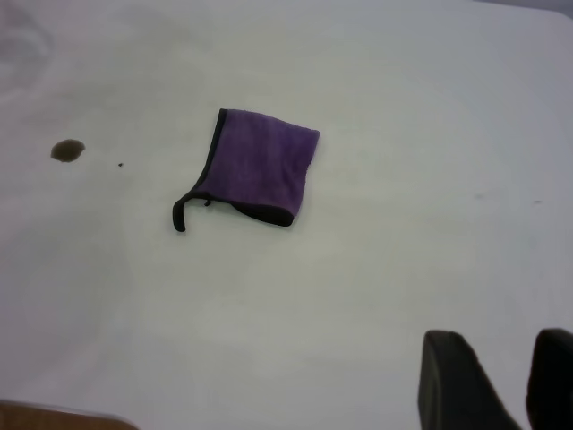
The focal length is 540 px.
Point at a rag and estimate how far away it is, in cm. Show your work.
Pixel: (260, 167)
Edges: (204, 168), (303, 194)
Span in the image = √((303 − 204)² + (194 − 168)²) = 102 px
Physical span ≈ 10.8 cm
Depth = focal length × physical span ÷ span in the image = 540 × 10.8 ÷ 102 = 57.2 cm
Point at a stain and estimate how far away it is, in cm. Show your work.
Pixel: (67, 151)
Edges: (55, 145), (80, 155)
Span in the image = √((80 − 55)² + (155 − 145)²) = 27 px
Physical span ≈ 3.0 cm
Depth = focal length × physical span ÷ span in the image = 540 × 3.0 ÷ 27 = 60.0 cm
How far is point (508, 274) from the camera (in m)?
0.52
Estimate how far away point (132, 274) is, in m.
0.51
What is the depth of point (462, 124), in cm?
62.0
